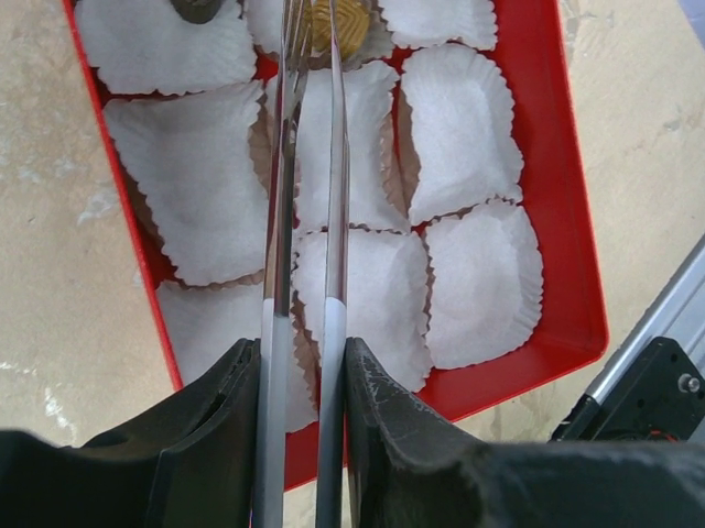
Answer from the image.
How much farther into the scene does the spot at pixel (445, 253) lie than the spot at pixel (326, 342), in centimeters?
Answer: The distance from the camera to the spot at pixel (445, 253) minus the distance to the spot at pixel (326, 342) comes out to 13.0 cm.
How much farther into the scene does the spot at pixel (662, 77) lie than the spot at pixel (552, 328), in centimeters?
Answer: The distance from the camera to the spot at pixel (662, 77) minus the distance to the spot at pixel (552, 328) comes out to 5.9 cm.
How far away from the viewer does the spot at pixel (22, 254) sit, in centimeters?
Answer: The depth at the spot at pixel (22, 254) is 19.5 cm.
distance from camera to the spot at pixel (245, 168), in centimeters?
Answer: The camera is separated from the spot at pixel (245, 168) by 21.5 cm.
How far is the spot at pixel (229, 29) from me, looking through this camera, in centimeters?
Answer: The picture puts the spot at pixel (229, 29) at a depth of 20.5 cm.
